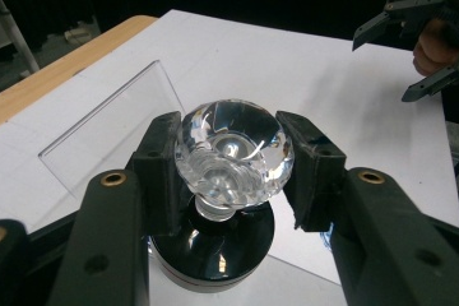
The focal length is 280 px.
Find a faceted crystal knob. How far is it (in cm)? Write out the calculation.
Location: (233, 149)
Endpoints: (183, 177), (282, 129)
Apparent size = sqrt((282 - 183)^2 + (177 - 129)^2) = 110 px
Physical size: about 3.9 cm
Depth = focal length * physical size / apparent size = 280 * 3.9 / 110 = 9.9 cm
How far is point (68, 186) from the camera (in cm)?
19.7
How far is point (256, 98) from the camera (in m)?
0.371
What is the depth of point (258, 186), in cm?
8.9
